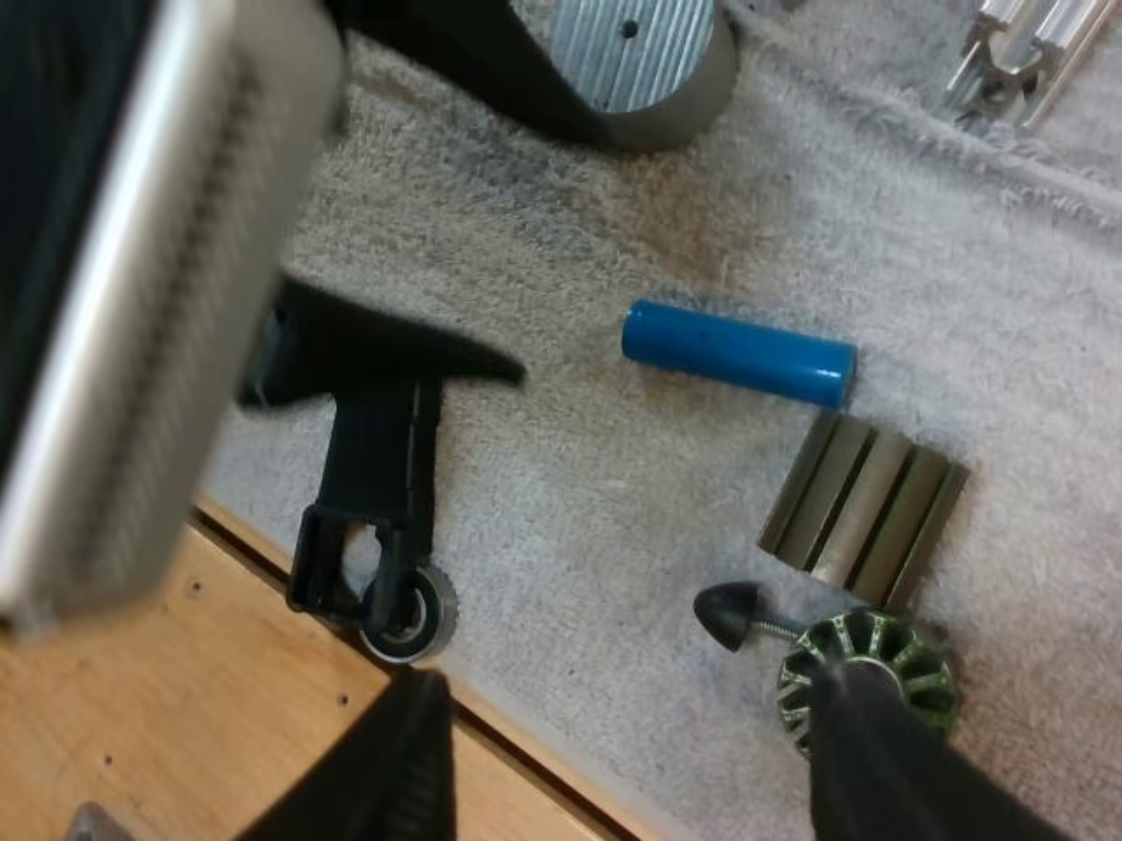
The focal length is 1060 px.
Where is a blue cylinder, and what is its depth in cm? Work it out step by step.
Location: (796, 367)
Edge pixels: (625, 325), (852, 379)
Size in pixels = √((852 − 625)² + (379 − 325)²) = 233 px
Physical size ≈ 6.6 cm
Distance = focal length × physical size ÷ size in pixels = 1060 × 6.6 ÷ 233 = 30.0 cm
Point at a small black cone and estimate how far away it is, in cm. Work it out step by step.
Location: (723, 608)
Edge pixels: (694, 602), (751, 619)
Size in pixels = √((751 − 694)² + (619 − 602)²) = 59 px
Physical size ≈ 1.6 cm
Distance = focal length × physical size ÷ size in pixels = 1060 × 1.6 ÷ 59 = 28.7 cm
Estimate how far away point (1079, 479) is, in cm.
27.4
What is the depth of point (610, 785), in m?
0.310
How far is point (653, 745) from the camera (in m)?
0.306
